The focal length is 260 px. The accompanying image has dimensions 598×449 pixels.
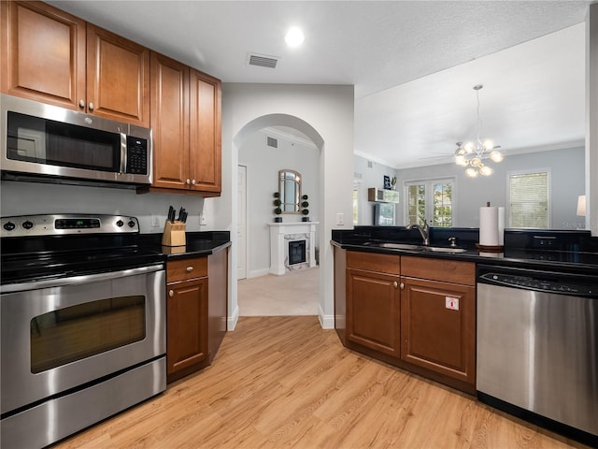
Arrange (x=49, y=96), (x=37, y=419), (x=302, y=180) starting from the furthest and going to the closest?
1. (x=302, y=180)
2. (x=49, y=96)
3. (x=37, y=419)

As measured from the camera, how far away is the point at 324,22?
1.92 m

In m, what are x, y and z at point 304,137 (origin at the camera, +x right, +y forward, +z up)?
(0.12, 5.97, 1.95)

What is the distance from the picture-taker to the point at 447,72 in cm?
315

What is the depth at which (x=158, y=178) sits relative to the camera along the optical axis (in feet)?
6.86

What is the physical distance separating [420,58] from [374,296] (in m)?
2.14

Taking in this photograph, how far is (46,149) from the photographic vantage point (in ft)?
5.21

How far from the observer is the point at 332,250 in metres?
2.87

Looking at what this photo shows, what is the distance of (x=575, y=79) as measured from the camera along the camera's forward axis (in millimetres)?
3371

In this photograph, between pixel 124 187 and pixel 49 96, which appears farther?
pixel 124 187

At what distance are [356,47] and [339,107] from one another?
27.1 inches

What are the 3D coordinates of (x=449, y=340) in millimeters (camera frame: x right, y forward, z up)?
(1024, 1791, -790)

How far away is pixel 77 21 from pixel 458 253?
9.70 ft

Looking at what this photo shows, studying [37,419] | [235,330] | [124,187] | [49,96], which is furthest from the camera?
[235,330]

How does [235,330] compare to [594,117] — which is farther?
[235,330]

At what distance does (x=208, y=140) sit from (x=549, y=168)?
8015 millimetres

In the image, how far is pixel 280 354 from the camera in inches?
90.4

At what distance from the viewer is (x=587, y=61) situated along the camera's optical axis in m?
1.85

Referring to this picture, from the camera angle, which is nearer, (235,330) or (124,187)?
(124,187)

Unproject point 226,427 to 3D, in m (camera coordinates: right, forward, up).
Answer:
(-0.41, 1.50, -1.15)

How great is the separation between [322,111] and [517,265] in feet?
7.22

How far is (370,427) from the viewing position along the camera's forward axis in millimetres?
1508

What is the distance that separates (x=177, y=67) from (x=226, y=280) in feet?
6.46
